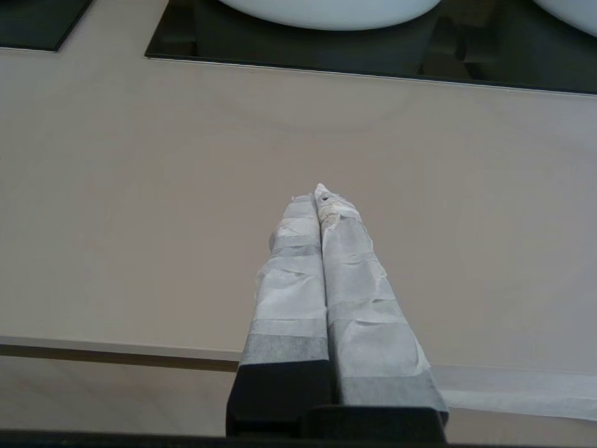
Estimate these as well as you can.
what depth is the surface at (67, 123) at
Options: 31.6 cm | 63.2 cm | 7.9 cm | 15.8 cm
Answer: 31.6 cm
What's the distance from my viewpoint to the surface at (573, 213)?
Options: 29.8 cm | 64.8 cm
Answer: 29.8 cm
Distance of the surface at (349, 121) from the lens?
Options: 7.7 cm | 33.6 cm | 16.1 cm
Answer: 33.6 cm
